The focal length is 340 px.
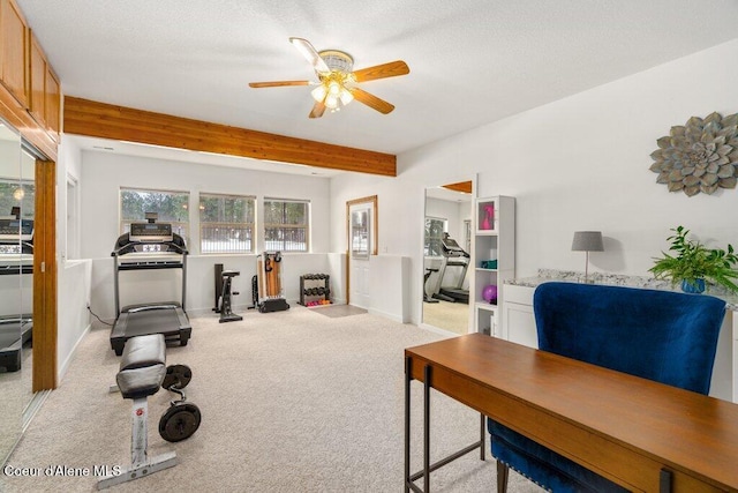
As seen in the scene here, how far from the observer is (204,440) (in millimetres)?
2297

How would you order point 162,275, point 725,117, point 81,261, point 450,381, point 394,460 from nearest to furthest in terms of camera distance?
point 450,381 < point 394,460 < point 725,117 < point 81,261 < point 162,275

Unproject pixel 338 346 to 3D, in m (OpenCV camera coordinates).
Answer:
(-0.39, 1.27, 4.29)

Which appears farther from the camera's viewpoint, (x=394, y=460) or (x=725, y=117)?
(x=725, y=117)

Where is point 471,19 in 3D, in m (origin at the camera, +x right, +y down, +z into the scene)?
(0.68, -1.52, 2.27)

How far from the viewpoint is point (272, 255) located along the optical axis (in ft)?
21.7

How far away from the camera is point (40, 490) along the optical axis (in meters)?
1.85

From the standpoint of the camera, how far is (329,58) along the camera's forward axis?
266cm

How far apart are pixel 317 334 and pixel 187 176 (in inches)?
153

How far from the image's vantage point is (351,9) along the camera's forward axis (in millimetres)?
2186

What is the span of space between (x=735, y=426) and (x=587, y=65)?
9.45 ft

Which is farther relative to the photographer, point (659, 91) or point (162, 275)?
point (162, 275)

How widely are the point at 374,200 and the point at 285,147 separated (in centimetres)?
219

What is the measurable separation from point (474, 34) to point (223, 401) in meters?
3.47

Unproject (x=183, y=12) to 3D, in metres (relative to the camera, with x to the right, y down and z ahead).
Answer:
(-1.20, -1.51, 2.19)

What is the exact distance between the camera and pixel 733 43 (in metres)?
2.52

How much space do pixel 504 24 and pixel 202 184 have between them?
18.9 ft

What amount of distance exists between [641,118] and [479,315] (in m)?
2.55

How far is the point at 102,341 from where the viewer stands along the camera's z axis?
14.8 feet

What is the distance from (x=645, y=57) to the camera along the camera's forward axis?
8.98 feet

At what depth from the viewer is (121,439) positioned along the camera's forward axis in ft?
7.60

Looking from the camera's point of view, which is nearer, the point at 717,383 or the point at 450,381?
the point at 450,381

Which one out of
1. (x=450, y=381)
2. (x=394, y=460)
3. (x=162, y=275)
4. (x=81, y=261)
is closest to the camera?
(x=450, y=381)
